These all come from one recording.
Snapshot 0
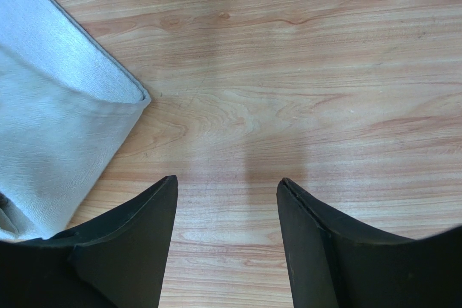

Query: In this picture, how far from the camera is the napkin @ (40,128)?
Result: The distance between the lens and the napkin @ (40,128) is 26.8 cm.
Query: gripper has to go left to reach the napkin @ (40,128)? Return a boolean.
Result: true
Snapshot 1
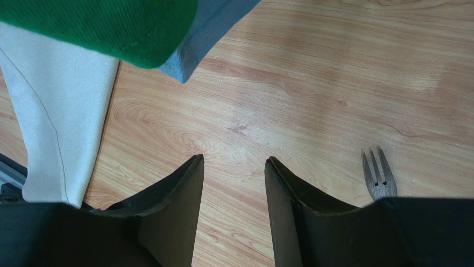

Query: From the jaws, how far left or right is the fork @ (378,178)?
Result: The left/right displacement of the fork @ (378,178) relative to the tool tip is 13.7 cm right.
